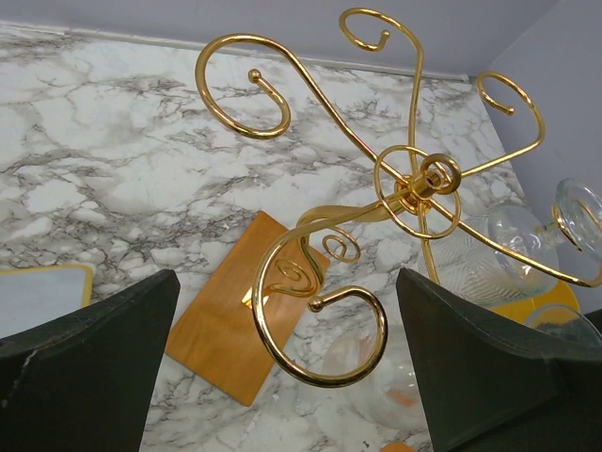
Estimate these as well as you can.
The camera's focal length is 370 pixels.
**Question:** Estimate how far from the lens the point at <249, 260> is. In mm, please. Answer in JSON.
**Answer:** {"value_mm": 465}

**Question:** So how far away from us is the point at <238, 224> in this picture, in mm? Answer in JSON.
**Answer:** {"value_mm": 500}

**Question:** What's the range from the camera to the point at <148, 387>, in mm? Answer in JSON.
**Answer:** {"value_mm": 120}

